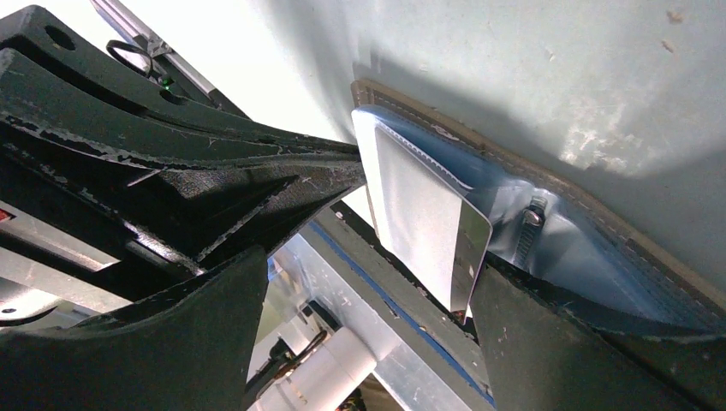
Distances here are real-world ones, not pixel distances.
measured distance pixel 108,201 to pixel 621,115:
13 cm
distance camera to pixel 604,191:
9 cm
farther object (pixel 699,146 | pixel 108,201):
pixel 108,201
